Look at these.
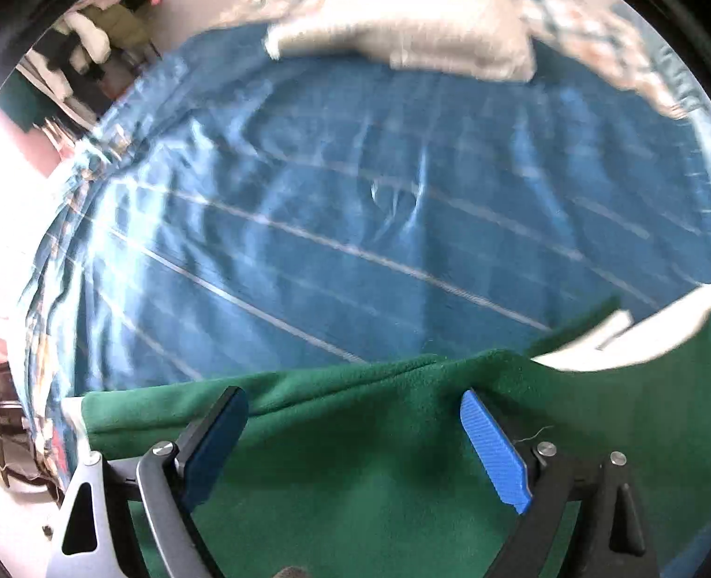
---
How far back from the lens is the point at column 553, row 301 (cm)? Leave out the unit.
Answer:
17.6
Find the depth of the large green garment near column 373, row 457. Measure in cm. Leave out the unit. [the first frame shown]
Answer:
13.0
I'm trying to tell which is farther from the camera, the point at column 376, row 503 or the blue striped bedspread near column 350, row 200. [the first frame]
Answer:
blue striped bedspread near column 350, row 200
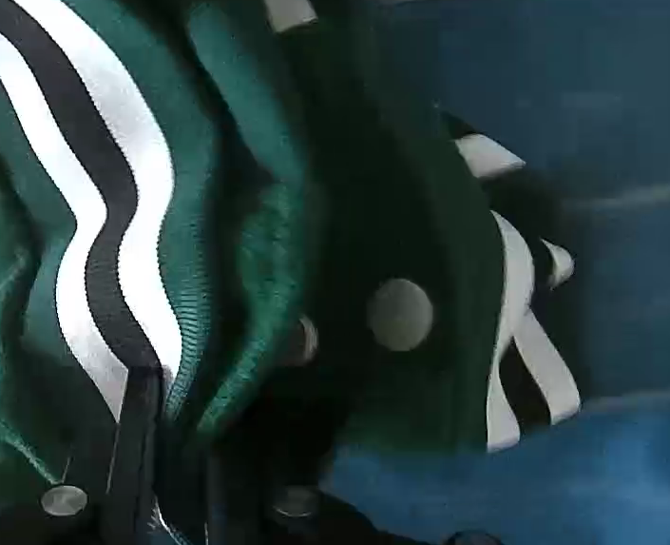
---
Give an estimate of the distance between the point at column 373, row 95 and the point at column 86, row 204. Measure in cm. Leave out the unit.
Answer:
7.2
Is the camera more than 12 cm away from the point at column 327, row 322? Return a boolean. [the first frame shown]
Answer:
true
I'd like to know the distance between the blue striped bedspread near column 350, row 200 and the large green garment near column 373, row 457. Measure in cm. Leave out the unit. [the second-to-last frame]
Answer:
17.9
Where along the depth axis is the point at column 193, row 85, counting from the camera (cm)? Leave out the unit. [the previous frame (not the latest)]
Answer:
31.5
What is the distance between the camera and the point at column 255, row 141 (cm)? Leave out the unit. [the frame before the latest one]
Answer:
25.2
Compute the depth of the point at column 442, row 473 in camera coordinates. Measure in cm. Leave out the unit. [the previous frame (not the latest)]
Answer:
12.1
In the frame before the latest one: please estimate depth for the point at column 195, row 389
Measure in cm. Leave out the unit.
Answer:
13.8
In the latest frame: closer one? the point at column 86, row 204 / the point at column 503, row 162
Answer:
point at column 86, row 204
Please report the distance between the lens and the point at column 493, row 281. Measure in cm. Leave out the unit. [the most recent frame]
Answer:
14.4
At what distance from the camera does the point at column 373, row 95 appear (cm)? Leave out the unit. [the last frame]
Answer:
13.4
